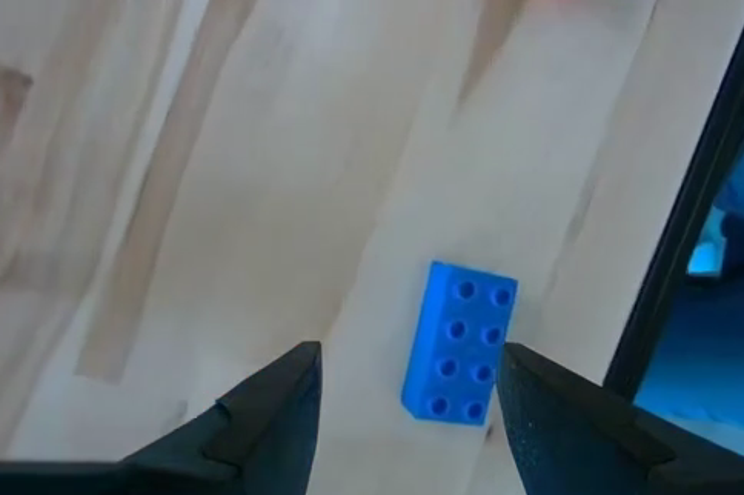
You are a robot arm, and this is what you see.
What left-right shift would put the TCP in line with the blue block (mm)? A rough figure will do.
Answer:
25 mm to the right, more or less.
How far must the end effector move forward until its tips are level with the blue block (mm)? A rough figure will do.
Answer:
Approximately 87 mm.
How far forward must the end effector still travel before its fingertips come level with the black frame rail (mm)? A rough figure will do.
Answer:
Around 146 mm forward.
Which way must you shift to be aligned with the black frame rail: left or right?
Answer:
Right.
